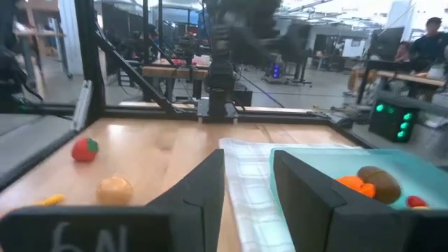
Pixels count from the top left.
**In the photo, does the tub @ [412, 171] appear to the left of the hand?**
no

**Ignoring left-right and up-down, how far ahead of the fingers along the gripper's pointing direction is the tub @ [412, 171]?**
around 23.6 centimetres

